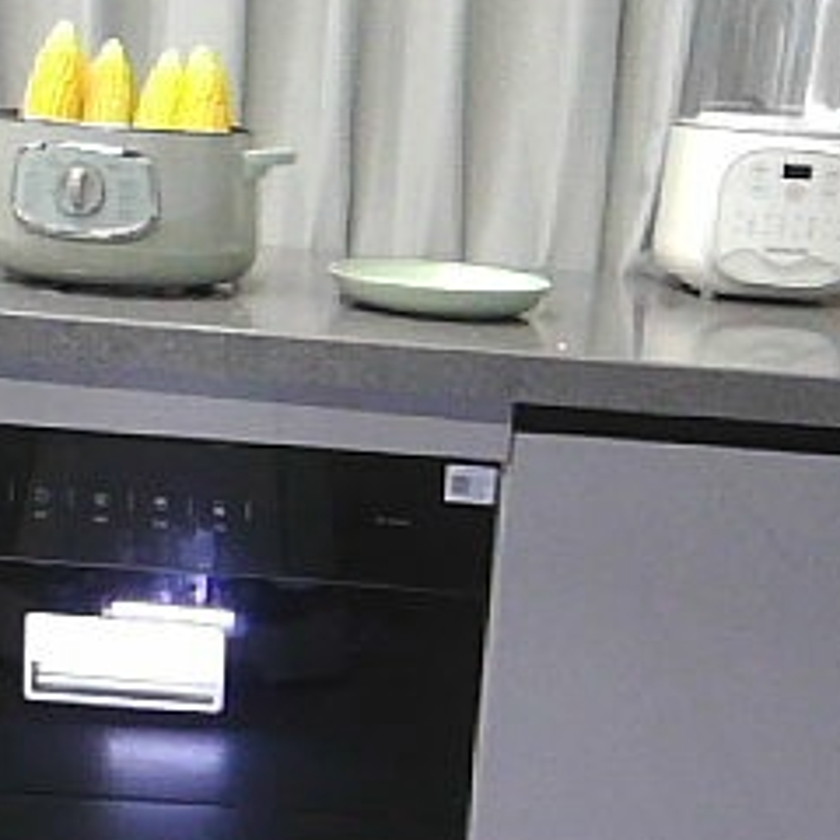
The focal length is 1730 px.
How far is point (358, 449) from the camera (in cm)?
137.0
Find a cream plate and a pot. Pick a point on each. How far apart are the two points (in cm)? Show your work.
Cream plate: pixel (404, 285), depth ~ 145.2 cm
Pot: pixel (71, 204), depth ~ 139.9 cm
Gap across the image ~ 27.3 cm
Depth gap = 145.2 - 139.9 = 5.3 cm
Straight-line distance = sqrt(gap across the image**2 + depth gap**2) = sqrt(27.3**2 + 5.3**2) = 27.8 cm
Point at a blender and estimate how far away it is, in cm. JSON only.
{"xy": [771, 145], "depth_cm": 170.3}
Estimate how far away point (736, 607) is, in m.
1.406
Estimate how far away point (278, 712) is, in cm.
144.2
